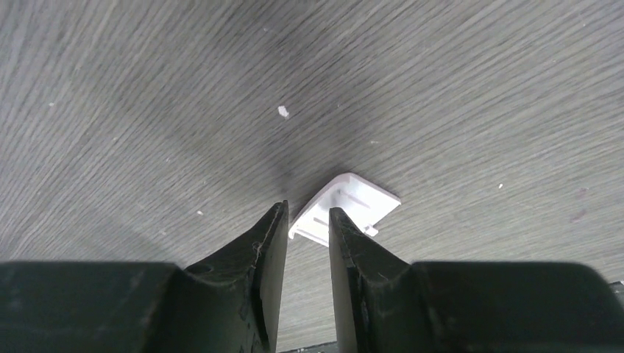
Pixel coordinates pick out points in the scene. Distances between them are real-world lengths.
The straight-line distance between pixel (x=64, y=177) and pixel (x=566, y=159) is 22.9cm.
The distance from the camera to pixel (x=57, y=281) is 3.3cm.
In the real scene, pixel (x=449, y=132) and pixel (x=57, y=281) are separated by 12.1cm, point to point.
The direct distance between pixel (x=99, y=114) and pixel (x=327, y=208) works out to 10.6cm.
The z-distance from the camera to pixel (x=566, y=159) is 12.4cm.
